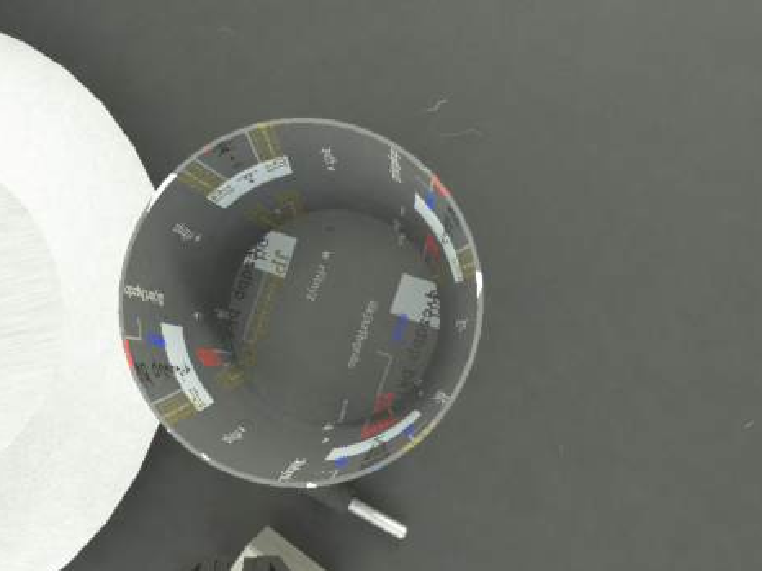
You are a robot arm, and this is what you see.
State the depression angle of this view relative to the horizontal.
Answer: Around 84°.
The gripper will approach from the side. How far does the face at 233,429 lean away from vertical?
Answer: Around 7°.
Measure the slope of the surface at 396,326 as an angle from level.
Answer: Around 0°.
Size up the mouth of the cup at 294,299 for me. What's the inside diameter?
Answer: Around 8 centimeters.
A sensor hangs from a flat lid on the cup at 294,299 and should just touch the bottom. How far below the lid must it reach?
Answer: Around 6 centimeters.
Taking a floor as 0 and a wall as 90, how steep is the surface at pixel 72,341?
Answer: Around 23°.
